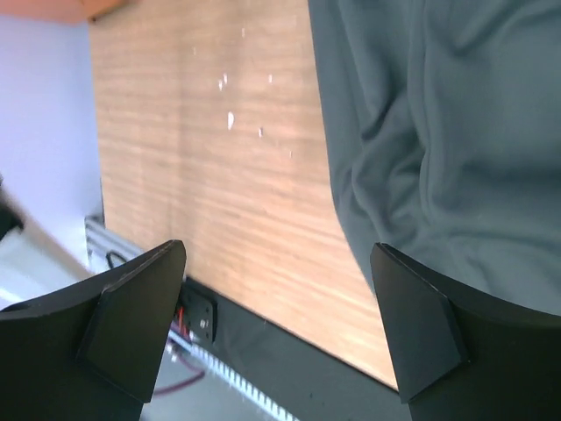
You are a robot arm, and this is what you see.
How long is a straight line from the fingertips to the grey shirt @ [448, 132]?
About 15.4 cm.
